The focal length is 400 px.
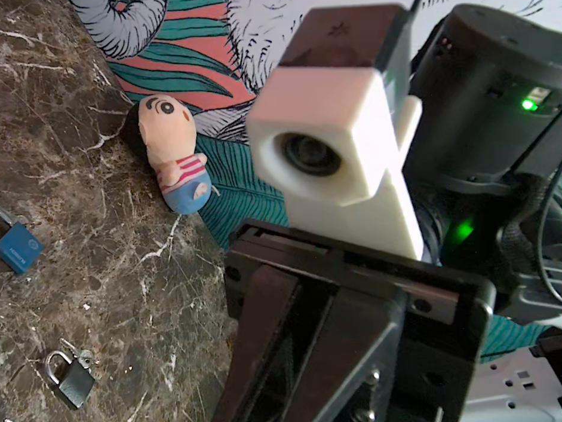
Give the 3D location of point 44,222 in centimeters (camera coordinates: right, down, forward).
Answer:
(-25.1, 1.1, 38.5)

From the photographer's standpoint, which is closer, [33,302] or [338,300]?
[338,300]

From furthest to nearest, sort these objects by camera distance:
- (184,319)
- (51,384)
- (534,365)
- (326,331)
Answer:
(184,319)
(534,365)
(51,384)
(326,331)

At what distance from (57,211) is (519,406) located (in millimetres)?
485

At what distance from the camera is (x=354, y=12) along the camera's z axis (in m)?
0.121

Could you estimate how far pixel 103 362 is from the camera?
1.245 feet

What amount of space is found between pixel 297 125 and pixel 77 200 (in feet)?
1.369

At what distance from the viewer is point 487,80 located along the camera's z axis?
0.185 meters

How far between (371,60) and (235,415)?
10.5cm

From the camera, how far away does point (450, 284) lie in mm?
157

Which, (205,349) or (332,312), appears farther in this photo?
(205,349)

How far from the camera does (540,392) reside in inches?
16.18

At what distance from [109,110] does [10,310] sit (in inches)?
13.79

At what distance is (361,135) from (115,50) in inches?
28.58

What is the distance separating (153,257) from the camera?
523 mm

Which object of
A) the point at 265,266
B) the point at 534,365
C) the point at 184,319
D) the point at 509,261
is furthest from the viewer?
the point at 184,319

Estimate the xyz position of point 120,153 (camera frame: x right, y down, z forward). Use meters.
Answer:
(-0.238, -0.079, 0.558)

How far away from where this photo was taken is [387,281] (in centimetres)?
15.1

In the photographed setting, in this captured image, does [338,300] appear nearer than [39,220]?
Yes

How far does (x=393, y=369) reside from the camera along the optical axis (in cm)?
16.0

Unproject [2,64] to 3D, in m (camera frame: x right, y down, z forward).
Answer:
(-0.329, -0.163, 0.422)

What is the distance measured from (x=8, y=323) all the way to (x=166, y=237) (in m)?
0.276

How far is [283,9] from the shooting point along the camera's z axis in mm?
644
